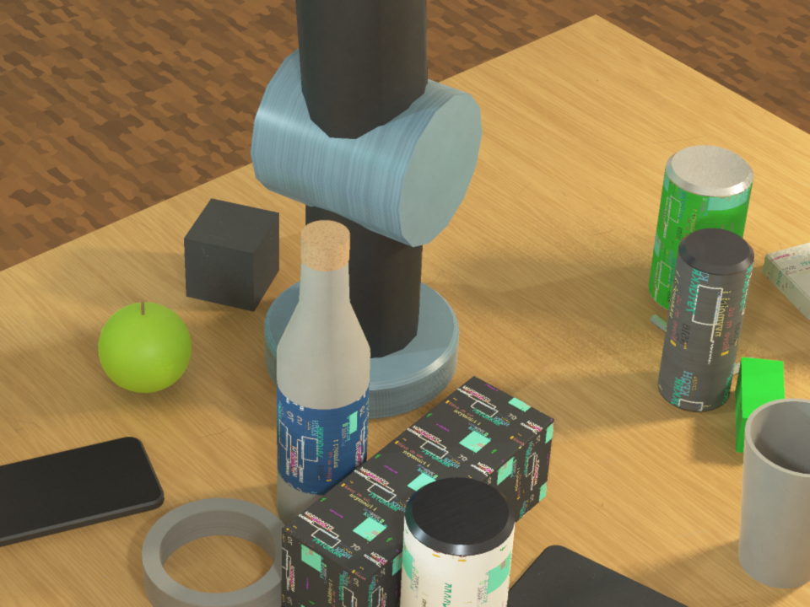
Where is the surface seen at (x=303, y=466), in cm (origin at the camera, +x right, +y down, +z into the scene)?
(-6.6, 10.7, 128.7)

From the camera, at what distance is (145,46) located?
3.563 metres

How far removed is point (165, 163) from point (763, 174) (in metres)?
1.735

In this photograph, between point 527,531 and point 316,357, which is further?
point 527,531

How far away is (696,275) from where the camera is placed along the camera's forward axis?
1364 mm

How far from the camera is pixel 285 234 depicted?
5.231ft

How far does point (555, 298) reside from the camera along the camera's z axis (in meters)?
1.542

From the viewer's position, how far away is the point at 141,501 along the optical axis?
4.377 ft

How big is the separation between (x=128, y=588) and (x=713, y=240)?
469mm

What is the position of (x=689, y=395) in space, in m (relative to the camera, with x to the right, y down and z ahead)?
(0.206, 0.067, 1.427)

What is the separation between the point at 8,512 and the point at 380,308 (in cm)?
29.3

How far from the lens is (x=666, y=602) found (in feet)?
4.194

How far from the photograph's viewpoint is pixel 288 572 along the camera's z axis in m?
1.247

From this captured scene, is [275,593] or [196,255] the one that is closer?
[275,593]

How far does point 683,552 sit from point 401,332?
258 mm

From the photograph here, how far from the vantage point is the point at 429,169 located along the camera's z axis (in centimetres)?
131.4

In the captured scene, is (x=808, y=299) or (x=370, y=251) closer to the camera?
(x=370, y=251)
